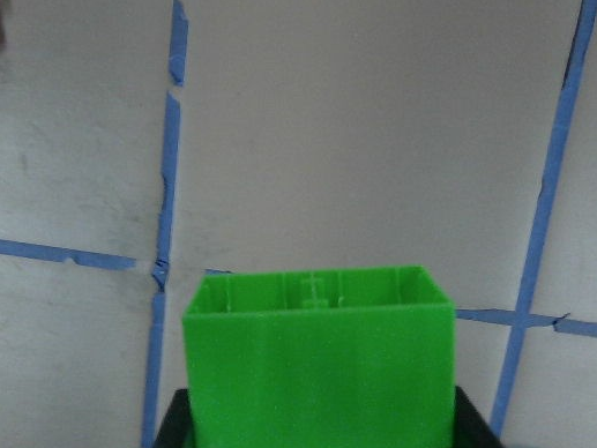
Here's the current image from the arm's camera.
What distance separates the green block at (x=319, y=363) from the camera?
A: 3 cm
B: 12 cm
C: 6 cm
B
For this image, determine the depth of the point at (x=38, y=291).
A: 36 cm
B: 10 cm
C: 19 cm
D: 67 cm
A
Tell me the distance from the viewpoint to the point at (x=146, y=40).
A: 32 cm
B: 20 cm
A
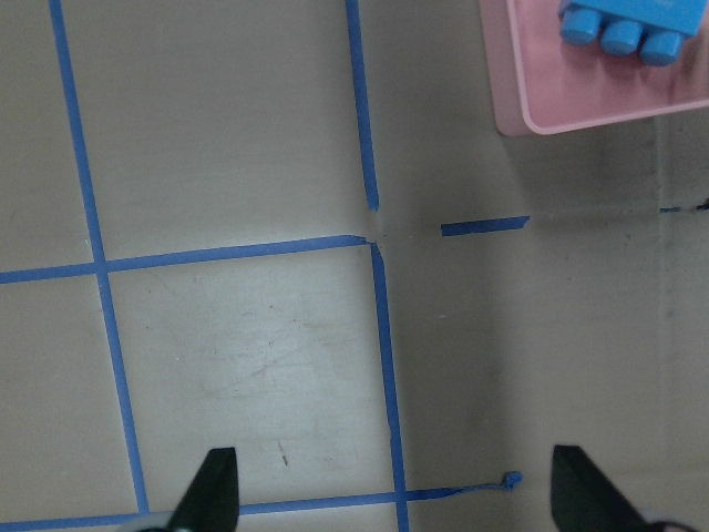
What distance separates the point at (x=569, y=237) from the camera?
A: 22 cm
B: 175 cm
C: 43 cm
D: 87 cm
C
For this image, determine the depth of the blue block at (x=620, y=23).
A: 80 cm
B: 33 cm
C: 51 cm
D: 21 cm
B
Tell me the distance from the viewpoint to the point at (x=243, y=223).
A: 22 cm
B: 170 cm
C: 44 cm
D: 86 cm
C
